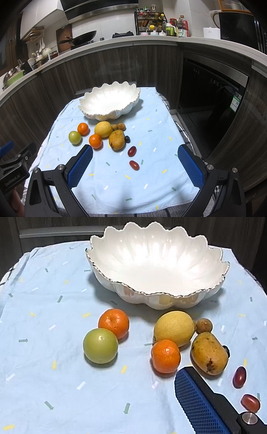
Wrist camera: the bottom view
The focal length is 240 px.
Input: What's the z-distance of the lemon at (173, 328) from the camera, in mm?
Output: approximately 329 millimetres
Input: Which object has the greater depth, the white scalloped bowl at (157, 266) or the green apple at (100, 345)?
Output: the white scalloped bowl
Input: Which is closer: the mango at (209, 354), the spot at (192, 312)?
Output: the mango at (209, 354)
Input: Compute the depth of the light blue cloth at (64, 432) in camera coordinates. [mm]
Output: approximately 244 millimetres
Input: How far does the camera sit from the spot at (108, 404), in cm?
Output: approximately 27.9 centimetres
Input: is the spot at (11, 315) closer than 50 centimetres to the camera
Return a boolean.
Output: true
